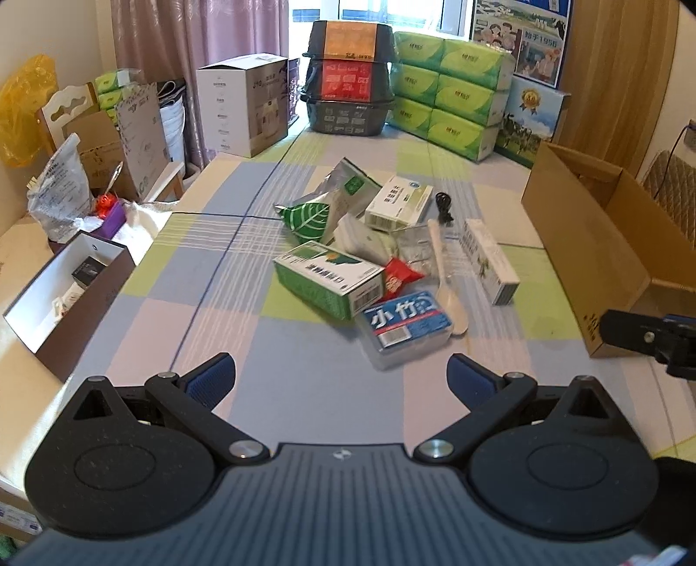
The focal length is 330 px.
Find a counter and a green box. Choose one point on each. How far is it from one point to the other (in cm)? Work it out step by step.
Counter: at (305, 392), depth ≈ 27.7 cm
Green box: at (329, 279), depth ≈ 30.3 cm
Difference across the image ≈ 10.3 cm
Depth difference = 30.3 − 27.7 = 2.6 cm
Total distance = √(difference across the image² + depth difference²) = √(10.3² + 2.6²) = 10.6 cm
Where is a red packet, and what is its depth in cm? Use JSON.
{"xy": [400, 277], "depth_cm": 33.8}
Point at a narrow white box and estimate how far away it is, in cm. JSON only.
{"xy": [492, 259], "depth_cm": 36.0}
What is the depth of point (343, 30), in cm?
51.7
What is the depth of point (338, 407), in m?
0.27
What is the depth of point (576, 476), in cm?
4.1
